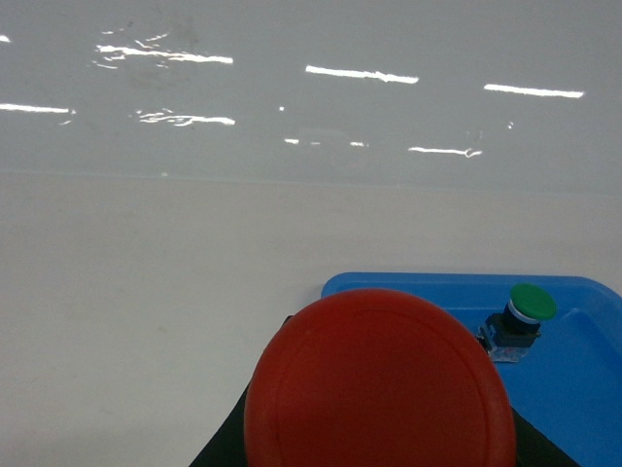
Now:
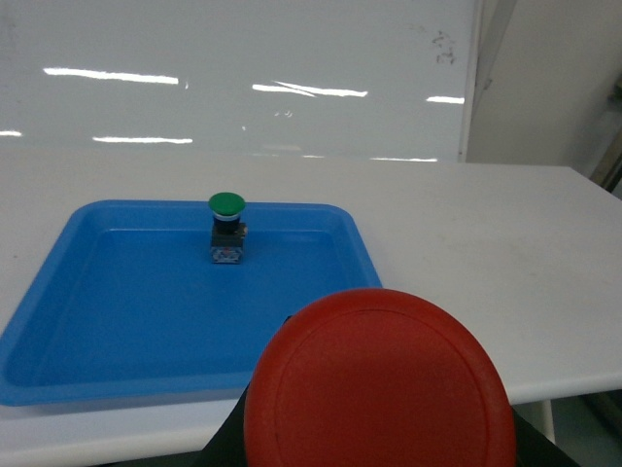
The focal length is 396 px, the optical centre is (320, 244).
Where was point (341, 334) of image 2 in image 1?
moved
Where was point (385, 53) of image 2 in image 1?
[594, 72]
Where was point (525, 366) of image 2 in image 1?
out of view
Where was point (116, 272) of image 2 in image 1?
hidden
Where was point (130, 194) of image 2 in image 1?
[338, 249]
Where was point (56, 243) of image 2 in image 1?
hidden
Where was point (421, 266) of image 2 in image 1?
out of view
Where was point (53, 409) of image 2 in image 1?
out of view
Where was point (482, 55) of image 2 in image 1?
out of view
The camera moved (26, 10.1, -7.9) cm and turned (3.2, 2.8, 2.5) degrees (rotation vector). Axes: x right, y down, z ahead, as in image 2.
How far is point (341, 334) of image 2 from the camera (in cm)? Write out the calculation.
Match in image 1: it moved, so can't triangulate
Depth by eye ≈ 7.1 cm
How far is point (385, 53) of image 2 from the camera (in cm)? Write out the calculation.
Match in image 1: (594, 72)
Lens distortion: small
Without the rotation = (594, 72) rotated by (-3.2, -2.8, -2.5) degrees = (554, 92)
Shift in x = 554 − 385 = 169 px
Pixels from centre = 554 − 320 = 234 px
Depth = (focal length × move right − pixels from centre × move ahead) ÷ shift = (396 × 26 − 234 × (-7.9)) ÷ 169 = (10296 − (-1848.6)) ÷ 169 = 12144.6 ÷ 169 = 71.9 cm
